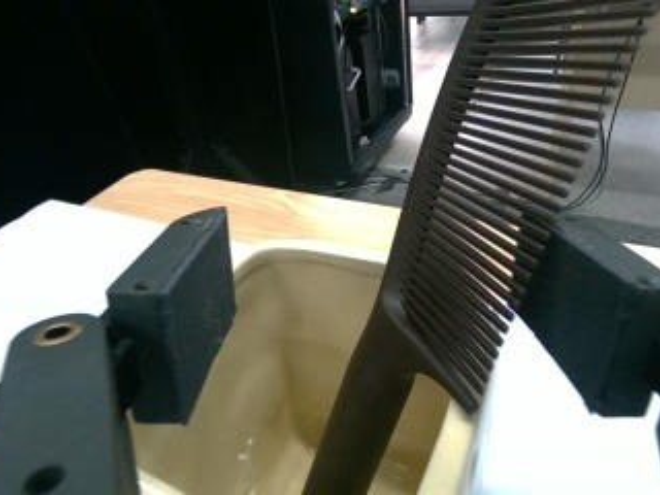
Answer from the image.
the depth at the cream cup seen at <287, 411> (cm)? 18.8 cm, roughly.
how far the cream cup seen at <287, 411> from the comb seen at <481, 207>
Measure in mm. Around 138 mm.
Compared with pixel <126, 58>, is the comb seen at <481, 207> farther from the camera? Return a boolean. false
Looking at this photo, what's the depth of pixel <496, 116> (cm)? 8.1 cm.
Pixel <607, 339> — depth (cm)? Somewhere near 7.3 cm.
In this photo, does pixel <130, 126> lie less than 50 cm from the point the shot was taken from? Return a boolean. false
